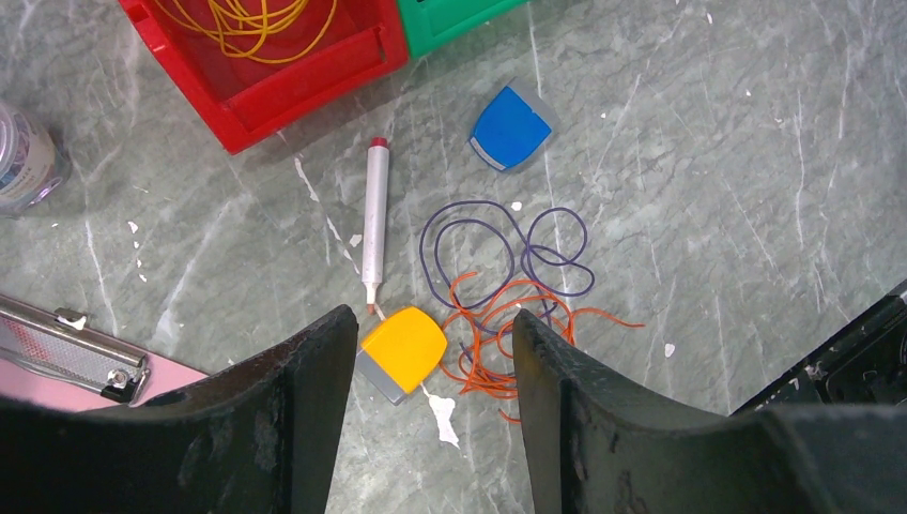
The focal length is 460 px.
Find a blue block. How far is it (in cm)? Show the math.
Location: (511, 127)
Opposite edges: (482, 157), (540, 99)
Apparent span = sqrt((540 - 482)^2 + (157 - 99)^2) = 82 px
Physical span ≈ 5.6 cm
Distance from the camera = focal length * physical span / apparent span = 460 * 5.6 / 82 = 31.4 cm
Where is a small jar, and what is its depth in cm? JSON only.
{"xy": [24, 155], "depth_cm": 22.6}
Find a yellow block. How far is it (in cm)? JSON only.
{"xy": [405, 348], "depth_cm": 28.2}
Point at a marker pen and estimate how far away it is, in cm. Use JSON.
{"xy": [373, 220], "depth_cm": 29.2}
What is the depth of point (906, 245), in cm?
40.4
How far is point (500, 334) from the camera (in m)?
0.312
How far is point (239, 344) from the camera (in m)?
0.280
